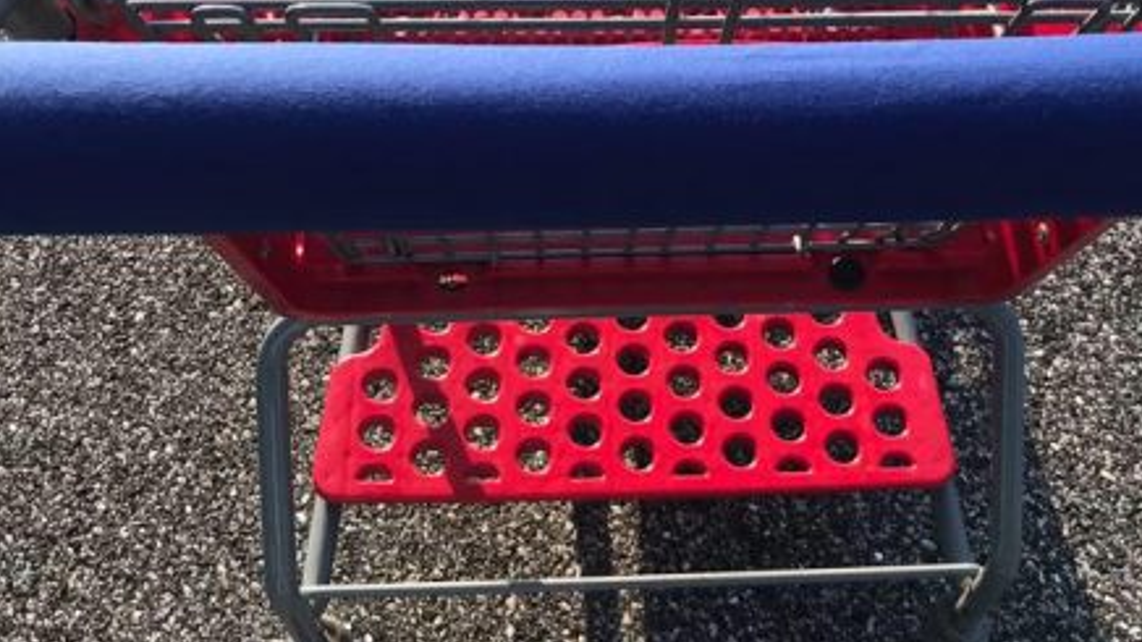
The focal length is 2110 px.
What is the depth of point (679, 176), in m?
0.663
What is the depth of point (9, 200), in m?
0.653
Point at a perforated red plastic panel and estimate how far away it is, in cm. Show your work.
Pixel: (629, 410)
Endpoints: (320, 425), (939, 404)
Size in pixels = sqrt((939 - 320)^2 + (425 - 404)^2) = 619 px
Actual size ≈ 33.8 cm
Depth = focal length * actual size / size in pixels = 2110 * 33.8 / 619 = 115.2 cm
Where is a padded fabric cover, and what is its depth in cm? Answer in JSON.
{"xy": [708, 134], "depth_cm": 65.6}
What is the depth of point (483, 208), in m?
0.668
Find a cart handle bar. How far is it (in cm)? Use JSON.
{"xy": [40, 17], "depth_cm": 74.5}
